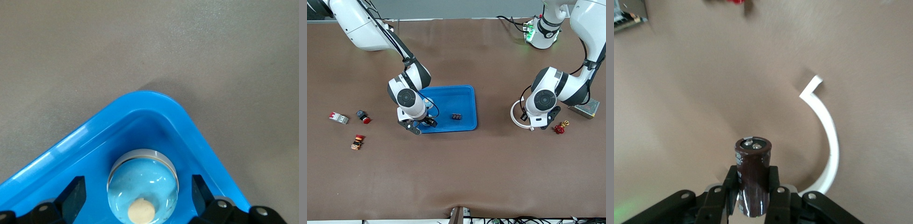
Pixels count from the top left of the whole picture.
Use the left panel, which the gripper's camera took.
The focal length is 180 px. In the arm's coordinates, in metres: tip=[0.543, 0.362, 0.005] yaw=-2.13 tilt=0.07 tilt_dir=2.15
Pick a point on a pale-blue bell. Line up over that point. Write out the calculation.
Pale-blue bell: pixel (142, 184)
Going straight down, the gripper lands at: (138, 178)
Error right in the picture: about 0.006 m
Error up in the picture: about 0.008 m (measured in the arm's xy plane; from this camera angle, the point appears below the landing spot)
Picture right, in the arm's axes = (cos(yaw), sin(yaw)) = (cos(-2.13), sin(-2.13)) = (-0.531, -0.848)
Picture up, in the arm's axes = (-sin(yaw), cos(yaw)) = (0.848, -0.531)
Move = error right * picture right + error up * picture up = 0.006 * (-0.531, -0.848) + 0.008 * (0.848, -0.531) = (0.004, -0.009) m
New position = tip + move = (0.543, 0.362) + (0.004, -0.009) = (0.547, 0.353) m
Length of the move = sqrt(0.004^2 + (-0.009)^2) = 0.010 m
Already lined up (within 0.02 m)? 0.010 < 0.02, so yes
